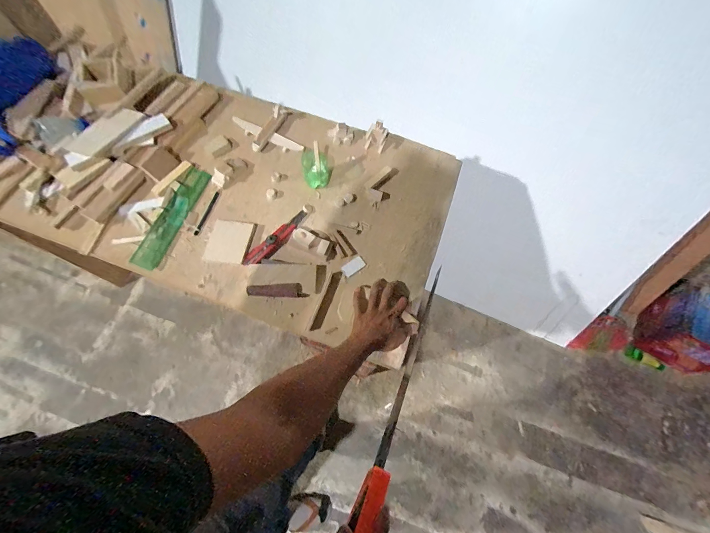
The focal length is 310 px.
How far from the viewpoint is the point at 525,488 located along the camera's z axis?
1165 millimetres

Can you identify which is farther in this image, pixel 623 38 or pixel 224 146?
pixel 623 38

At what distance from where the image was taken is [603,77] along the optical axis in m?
0.953

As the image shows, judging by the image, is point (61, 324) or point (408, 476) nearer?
point (408, 476)

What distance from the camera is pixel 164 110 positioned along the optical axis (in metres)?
0.741

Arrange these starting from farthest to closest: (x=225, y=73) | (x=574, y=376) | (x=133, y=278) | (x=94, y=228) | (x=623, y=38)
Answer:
(x=133, y=278) → (x=574, y=376) → (x=225, y=73) → (x=623, y=38) → (x=94, y=228)

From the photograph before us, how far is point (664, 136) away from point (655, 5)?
342 millimetres

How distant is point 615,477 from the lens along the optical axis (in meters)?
1.160

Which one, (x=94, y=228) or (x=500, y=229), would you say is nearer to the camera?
(x=94, y=228)

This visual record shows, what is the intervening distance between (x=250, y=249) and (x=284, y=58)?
2.770ft

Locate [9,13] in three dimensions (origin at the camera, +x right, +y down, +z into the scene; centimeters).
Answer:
(-79.8, -58.5, 72.5)

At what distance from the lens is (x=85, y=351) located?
133.5cm

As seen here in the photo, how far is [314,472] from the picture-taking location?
115.3cm

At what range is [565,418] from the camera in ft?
4.125

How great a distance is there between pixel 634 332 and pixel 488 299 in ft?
2.091

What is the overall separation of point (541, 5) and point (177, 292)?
177.8cm

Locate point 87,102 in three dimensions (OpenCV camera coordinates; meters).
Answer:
(-0.619, -0.380, 0.726)

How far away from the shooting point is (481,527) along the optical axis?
1108 millimetres

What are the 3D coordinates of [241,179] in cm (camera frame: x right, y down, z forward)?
(-26.5, -20.1, 72.9)

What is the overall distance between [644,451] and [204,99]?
1911mm

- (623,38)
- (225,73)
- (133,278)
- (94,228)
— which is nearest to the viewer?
(94,228)

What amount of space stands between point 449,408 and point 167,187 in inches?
48.23

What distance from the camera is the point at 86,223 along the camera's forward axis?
66.7cm
